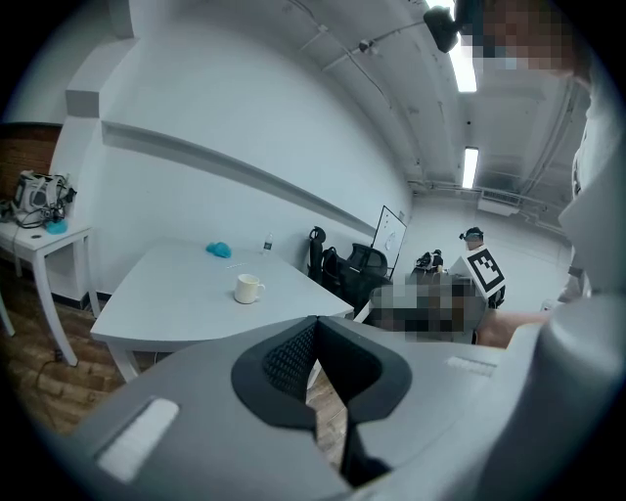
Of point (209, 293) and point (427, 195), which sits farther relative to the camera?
point (427, 195)

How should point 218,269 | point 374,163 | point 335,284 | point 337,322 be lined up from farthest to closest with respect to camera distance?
point 374,163 → point 335,284 → point 218,269 → point 337,322

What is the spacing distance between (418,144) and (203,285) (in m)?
3.606

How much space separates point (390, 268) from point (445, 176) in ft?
8.437

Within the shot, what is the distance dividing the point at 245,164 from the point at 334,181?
104.3 centimetres

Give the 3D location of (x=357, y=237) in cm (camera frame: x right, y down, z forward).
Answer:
(75.6, -19.2, 255.0)

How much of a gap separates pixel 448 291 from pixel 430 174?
161.20 inches

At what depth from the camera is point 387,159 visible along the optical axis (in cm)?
241.5

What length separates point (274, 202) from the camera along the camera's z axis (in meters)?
1.472

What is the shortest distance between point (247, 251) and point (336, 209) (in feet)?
4.384

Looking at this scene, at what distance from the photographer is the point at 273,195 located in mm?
1447

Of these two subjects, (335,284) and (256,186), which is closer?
(256,186)

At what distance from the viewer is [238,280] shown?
20.04 inches

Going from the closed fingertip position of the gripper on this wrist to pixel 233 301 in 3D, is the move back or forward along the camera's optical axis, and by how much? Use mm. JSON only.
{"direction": "forward", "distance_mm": 391}

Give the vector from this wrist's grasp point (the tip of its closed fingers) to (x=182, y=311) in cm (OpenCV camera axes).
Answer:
(-41.0, 14.0, 22.9)

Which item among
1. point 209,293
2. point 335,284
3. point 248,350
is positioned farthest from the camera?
point 335,284

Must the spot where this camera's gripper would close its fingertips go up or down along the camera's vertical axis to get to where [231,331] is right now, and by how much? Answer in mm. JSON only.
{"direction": "down", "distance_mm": 190}

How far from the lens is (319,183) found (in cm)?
159.8

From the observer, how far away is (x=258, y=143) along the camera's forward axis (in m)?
1.084

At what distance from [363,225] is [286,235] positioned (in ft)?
5.048

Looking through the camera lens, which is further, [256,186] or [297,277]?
[256,186]

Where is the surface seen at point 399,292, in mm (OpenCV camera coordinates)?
(108, 56, 169)

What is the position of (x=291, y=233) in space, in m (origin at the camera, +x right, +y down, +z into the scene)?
(-0.267, -0.173, 1.710)

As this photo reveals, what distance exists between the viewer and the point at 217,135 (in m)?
0.862

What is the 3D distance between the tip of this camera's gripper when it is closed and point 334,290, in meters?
1.496

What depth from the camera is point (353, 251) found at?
1.147m

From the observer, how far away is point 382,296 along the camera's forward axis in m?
0.179
